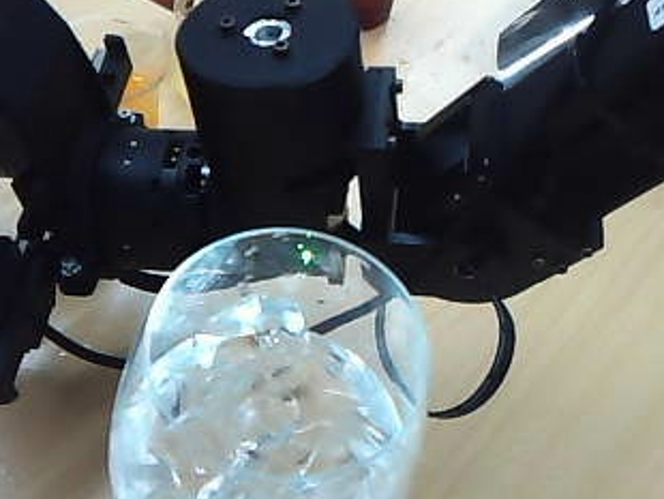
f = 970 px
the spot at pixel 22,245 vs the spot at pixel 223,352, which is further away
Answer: the spot at pixel 22,245
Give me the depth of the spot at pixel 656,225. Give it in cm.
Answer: 52.6 centimeters
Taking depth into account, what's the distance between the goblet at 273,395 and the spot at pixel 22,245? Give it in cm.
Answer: 17.6 centimeters
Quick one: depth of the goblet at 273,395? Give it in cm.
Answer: 23.9 centimeters
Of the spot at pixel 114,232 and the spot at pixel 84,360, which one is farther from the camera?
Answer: the spot at pixel 84,360
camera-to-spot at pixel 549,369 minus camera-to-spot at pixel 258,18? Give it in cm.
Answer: 14.5 centimeters
